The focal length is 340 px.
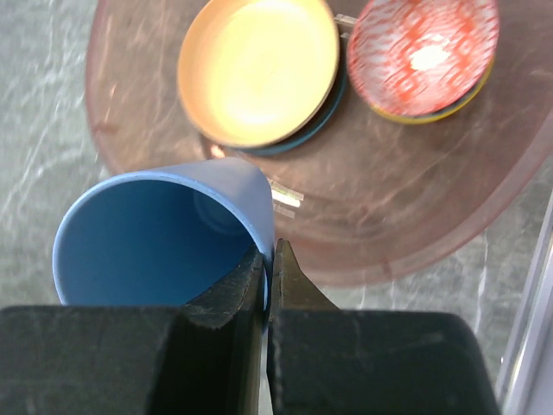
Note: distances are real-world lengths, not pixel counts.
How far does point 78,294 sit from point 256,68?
0.346 m

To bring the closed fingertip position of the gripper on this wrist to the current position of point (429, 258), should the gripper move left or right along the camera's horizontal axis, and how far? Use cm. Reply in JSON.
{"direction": "right", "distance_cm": 10.7}

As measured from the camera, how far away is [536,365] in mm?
361

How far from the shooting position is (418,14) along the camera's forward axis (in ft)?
1.023

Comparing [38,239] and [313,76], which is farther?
[38,239]

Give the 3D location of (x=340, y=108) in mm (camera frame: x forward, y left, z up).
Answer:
(419, -71, 120)

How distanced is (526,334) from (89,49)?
541 millimetres

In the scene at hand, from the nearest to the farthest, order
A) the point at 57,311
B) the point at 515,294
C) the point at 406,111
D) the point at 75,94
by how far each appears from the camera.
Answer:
the point at 57,311
the point at 406,111
the point at 515,294
the point at 75,94

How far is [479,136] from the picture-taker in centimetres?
37.1

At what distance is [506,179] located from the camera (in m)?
0.224

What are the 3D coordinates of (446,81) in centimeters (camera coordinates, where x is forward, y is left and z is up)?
(31.1, -15.1, 11.4)

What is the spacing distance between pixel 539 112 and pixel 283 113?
27.4cm

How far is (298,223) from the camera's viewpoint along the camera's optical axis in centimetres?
42.7

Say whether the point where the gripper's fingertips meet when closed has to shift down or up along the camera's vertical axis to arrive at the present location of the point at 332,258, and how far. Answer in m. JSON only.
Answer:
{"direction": "down", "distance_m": 0.045}

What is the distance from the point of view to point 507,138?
36.3cm

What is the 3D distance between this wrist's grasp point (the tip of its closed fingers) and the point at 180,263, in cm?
7.4

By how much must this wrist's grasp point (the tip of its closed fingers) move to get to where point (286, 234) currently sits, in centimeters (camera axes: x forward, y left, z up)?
(28.2, -1.0, -1.8)

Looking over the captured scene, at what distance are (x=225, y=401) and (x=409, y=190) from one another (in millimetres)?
366

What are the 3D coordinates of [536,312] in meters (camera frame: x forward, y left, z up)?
(0.355, -0.267, -0.113)

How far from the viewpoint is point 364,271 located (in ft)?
0.822

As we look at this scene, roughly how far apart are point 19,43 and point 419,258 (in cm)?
74.3

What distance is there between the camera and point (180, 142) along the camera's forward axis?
0.486 metres

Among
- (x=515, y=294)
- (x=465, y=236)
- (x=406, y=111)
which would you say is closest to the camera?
(x=465, y=236)

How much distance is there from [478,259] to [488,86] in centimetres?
19.1

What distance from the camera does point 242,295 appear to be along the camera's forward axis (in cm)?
8.6

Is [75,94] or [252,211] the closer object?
[252,211]

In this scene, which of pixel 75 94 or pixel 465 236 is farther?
pixel 75 94
